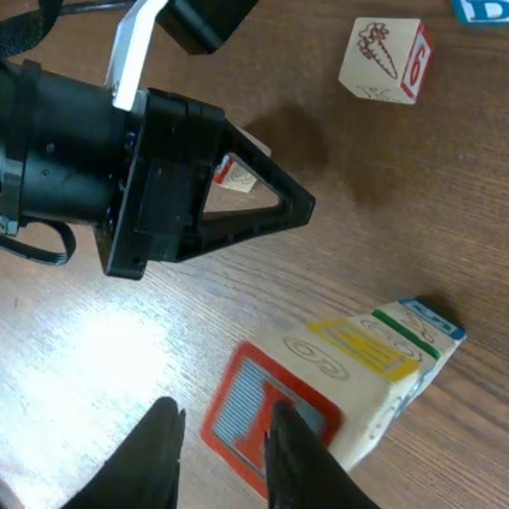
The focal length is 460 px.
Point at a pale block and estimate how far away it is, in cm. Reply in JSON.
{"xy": [389, 44], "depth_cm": 20.6}
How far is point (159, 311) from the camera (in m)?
0.327
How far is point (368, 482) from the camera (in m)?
0.239
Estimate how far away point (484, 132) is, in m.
0.211
